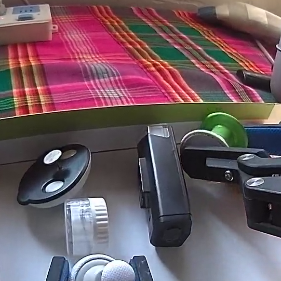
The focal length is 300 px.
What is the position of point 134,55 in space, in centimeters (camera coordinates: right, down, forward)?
(-0.5, -9.2, 31.2)

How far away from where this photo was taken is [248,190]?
10.0cm

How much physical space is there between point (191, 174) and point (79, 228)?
2.95 inches

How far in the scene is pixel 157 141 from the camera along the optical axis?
164 millimetres

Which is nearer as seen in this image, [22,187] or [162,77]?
[22,187]

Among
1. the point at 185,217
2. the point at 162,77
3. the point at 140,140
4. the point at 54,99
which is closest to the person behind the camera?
the point at 185,217

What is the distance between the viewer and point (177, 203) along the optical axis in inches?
5.30

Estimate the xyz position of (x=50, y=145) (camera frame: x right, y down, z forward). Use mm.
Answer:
(-53, 2, 169)

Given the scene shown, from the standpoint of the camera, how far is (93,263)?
0.346 feet

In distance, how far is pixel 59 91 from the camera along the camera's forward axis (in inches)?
9.20

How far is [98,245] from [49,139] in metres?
0.074

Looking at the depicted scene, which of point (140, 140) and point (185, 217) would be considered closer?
point (185, 217)

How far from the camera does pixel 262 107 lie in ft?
0.687

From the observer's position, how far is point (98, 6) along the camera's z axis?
42.9cm

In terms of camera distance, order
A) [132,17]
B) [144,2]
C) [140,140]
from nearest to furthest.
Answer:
[140,140], [132,17], [144,2]

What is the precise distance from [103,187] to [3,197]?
2.24 inches

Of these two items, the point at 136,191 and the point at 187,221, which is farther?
the point at 136,191

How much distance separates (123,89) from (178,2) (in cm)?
35.1

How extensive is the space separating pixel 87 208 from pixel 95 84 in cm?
15.1

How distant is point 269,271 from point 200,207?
56 millimetres

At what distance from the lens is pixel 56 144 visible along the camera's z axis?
170mm

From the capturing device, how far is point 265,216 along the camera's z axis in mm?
96

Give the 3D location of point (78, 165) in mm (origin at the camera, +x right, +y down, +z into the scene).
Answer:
(-31, 12, 144)
